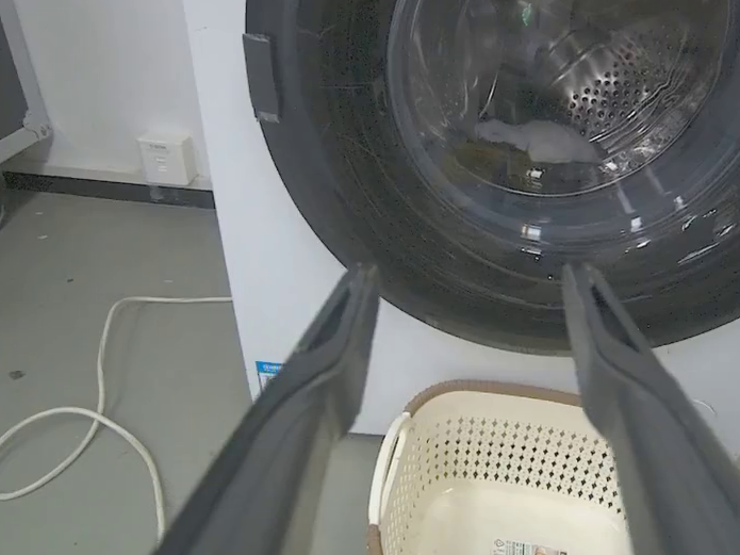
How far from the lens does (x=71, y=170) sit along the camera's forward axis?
3.995 feet

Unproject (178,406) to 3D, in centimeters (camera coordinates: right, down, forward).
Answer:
(-24.9, 17.0, 76.2)

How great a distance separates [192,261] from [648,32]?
34.29 inches

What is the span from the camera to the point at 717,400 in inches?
21.11

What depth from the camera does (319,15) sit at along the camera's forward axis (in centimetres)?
37.0

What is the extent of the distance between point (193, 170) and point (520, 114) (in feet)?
2.850

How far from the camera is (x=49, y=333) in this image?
2.936ft

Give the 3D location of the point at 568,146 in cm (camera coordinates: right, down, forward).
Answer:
(17.5, -11.7, 44.1)

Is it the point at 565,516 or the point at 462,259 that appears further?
the point at 565,516

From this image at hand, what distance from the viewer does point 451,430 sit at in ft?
1.947

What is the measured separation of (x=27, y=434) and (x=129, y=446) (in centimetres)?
13.6

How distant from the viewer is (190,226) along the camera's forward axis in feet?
3.727

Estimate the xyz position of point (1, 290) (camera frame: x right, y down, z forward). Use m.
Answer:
(-0.608, 0.019, 0.989)

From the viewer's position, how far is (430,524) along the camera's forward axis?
598 mm

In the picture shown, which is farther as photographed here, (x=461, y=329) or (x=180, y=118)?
(x=180, y=118)

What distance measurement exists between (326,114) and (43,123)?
96.7 centimetres

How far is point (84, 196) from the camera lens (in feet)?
4.090

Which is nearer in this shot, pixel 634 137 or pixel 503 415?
pixel 634 137

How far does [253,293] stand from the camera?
0.560 meters

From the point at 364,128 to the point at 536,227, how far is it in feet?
0.598

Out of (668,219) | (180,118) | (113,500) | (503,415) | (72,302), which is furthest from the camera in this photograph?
(180,118)

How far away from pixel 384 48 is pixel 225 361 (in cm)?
56.2

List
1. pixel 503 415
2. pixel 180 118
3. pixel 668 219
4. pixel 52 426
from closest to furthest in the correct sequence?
pixel 668 219
pixel 503 415
pixel 52 426
pixel 180 118
